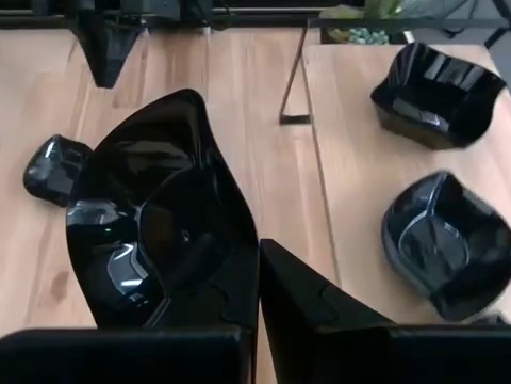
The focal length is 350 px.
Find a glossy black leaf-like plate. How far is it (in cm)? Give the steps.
Location: (433, 97)
Endpoints: (385, 78), (490, 121)
Size in the image = √((490 − 385)² + (121 − 78)²) = 113 px
Actual size ≈ 8.6 cm
Depth = focal length × actual size ÷ size in the image = 350 × 8.6 ÷ 113 = 26.6 cm
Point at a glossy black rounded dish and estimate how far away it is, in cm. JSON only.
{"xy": [450, 249], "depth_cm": 22.8}
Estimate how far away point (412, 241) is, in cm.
23.2
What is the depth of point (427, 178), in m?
0.26
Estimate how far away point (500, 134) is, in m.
0.31
